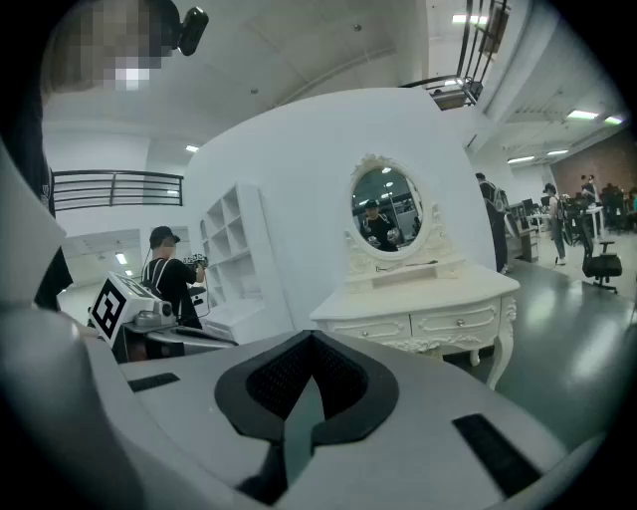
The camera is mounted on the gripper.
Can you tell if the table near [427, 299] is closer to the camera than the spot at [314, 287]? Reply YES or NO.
YES

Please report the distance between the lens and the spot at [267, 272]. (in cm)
126.3 centimeters

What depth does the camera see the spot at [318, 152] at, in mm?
1045 millimeters

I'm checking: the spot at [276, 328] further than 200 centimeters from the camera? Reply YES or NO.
NO

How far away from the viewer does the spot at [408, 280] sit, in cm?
80.9 centimeters

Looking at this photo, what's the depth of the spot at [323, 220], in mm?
1101 millimeters

